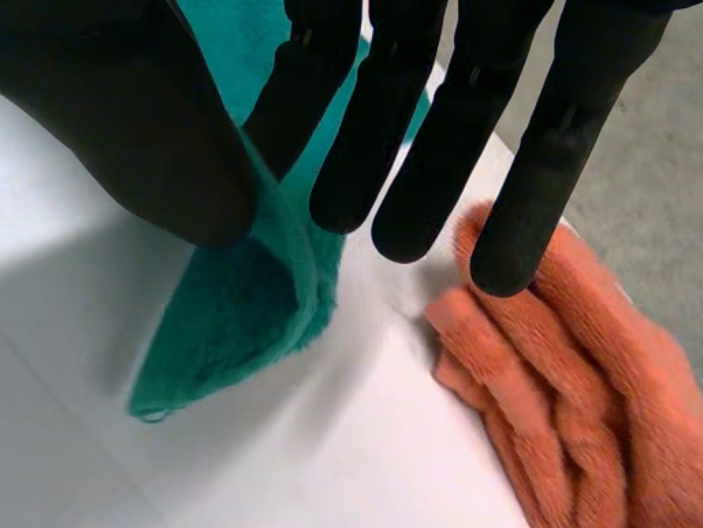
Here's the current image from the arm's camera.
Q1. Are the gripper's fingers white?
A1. No, they are black.

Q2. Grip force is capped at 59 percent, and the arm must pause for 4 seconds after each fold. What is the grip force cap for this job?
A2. The grip force is capped at 59 percent.

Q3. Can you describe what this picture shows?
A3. A black robotic hand is over a white surface at a teal cloth, with a crumpled orange cloth lying to the right.

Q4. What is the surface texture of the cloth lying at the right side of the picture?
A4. Soft and fuzzy, like terry cloth.

Q5. The orange cloth at 584,405 is how far from the camera?
A5. Around 0.228 m

